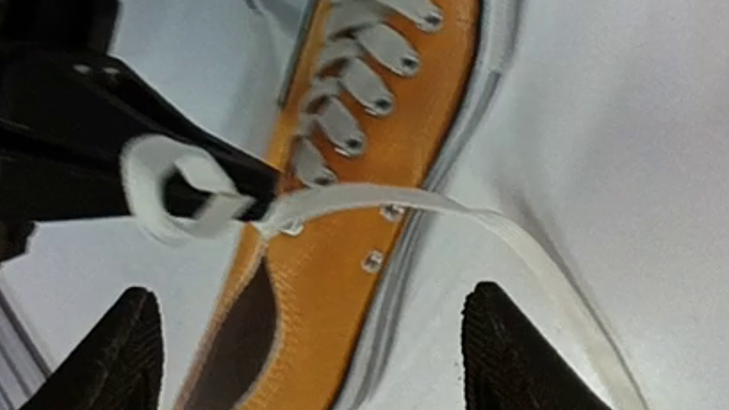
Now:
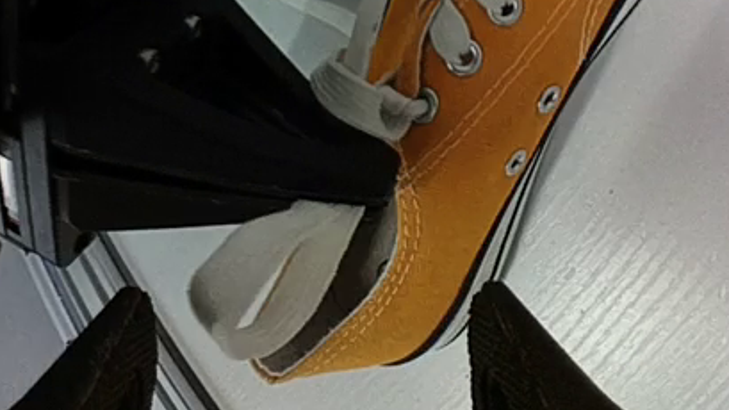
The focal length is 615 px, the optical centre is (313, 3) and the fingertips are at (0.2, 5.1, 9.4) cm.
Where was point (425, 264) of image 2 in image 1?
[308, 346]
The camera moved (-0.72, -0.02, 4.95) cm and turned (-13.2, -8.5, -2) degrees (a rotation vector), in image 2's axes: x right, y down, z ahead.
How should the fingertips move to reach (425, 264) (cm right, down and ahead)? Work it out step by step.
Match in image 1: (308, 346)
Lens distortion: too large to triangulate
Depth by eye ≈ 15.8 cm
Right of the camera ≈ 3.1 cm
Down from the camera ≈ 7.2 cm
Offset = (right, down, depth) − fingertips = (3.1, 7.2, 15.8) − (0.2, 5.1, 9.4) = (2.9, 2.1, 6.4) cm
Would closing now pinch that exact spot? no
